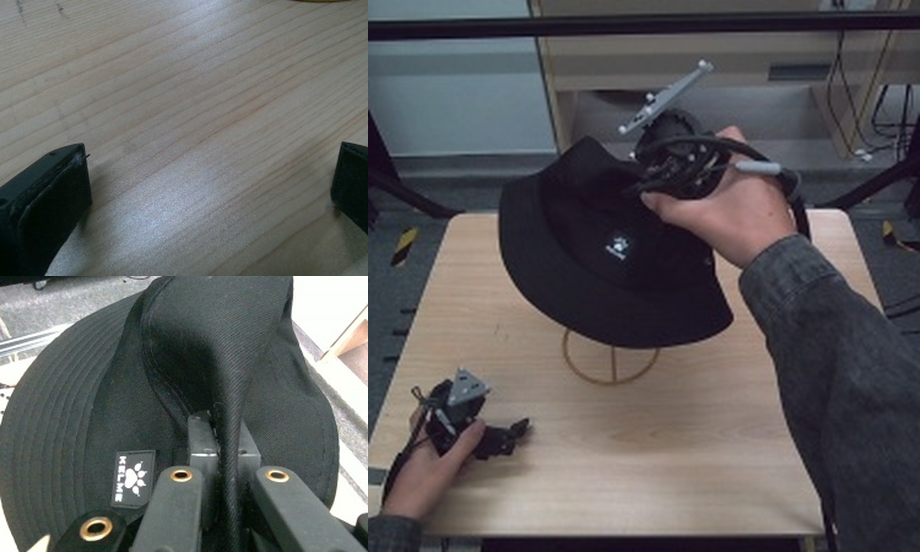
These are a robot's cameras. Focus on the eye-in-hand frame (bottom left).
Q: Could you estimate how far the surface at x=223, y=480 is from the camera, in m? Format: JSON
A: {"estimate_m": 0.080}
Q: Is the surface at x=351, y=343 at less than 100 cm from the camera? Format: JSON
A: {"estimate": false}
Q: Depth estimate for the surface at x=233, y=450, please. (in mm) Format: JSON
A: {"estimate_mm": 81}
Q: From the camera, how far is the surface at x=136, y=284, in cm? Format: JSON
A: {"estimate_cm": 162.8}
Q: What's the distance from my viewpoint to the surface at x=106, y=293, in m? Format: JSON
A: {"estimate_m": 1.540}
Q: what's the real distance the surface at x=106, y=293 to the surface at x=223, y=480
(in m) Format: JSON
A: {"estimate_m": 1.688}
